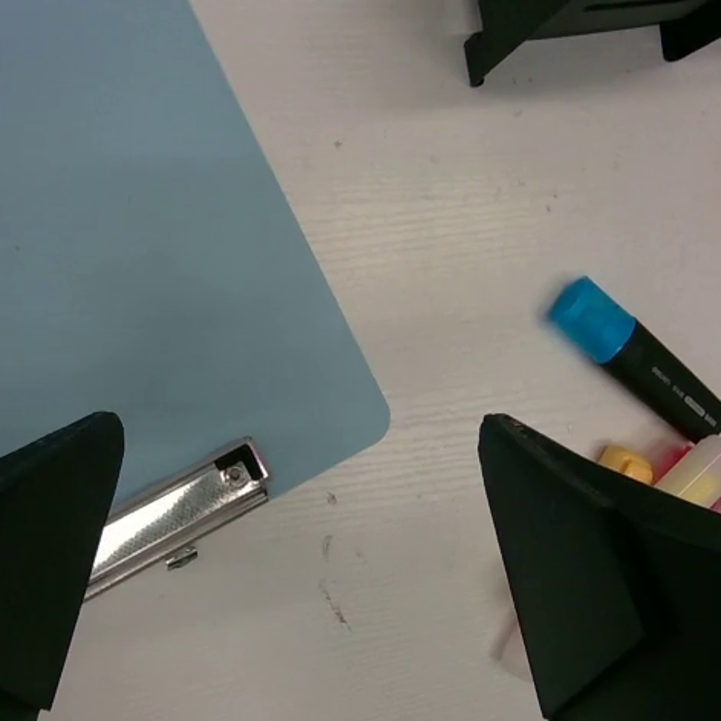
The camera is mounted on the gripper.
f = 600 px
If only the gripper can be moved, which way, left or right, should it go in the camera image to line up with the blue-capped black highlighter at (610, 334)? Right
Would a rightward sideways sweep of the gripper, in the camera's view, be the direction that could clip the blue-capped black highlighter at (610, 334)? Yes
